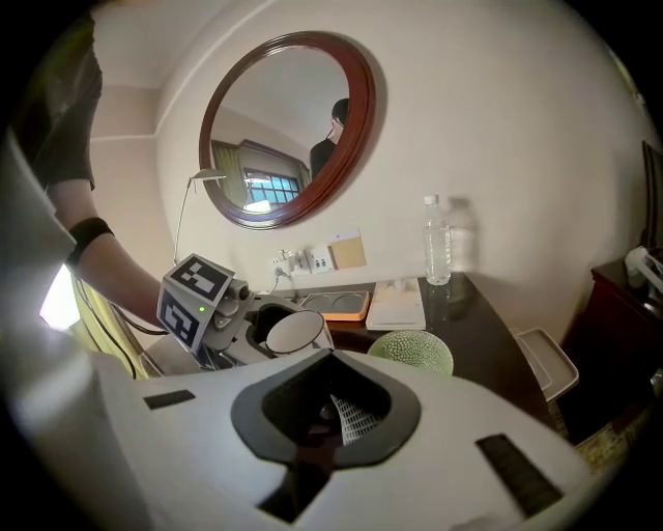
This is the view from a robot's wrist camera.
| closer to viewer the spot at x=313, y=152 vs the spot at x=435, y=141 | The spot at x=435, y=141 |
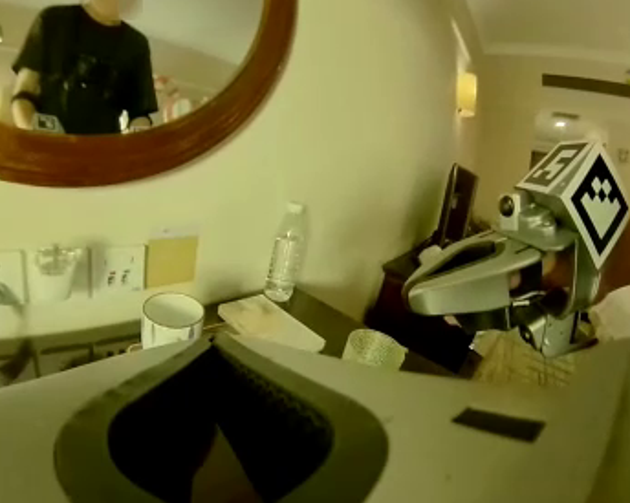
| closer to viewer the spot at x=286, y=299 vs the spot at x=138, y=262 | The spot at x=138, y=262 |
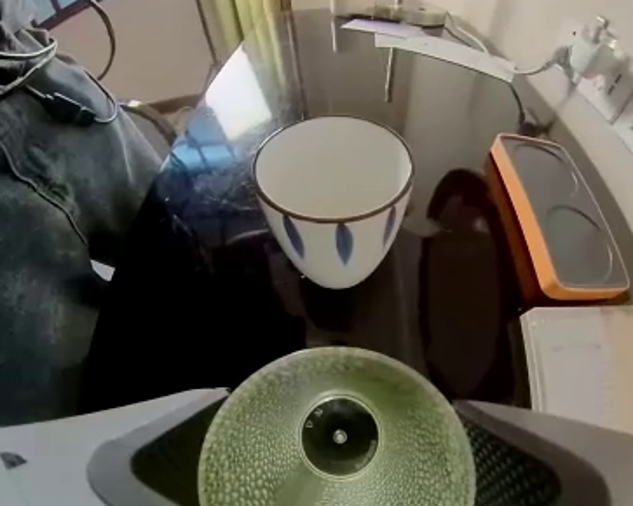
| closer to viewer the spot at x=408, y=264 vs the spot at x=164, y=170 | The spot at x=408, y=264 |
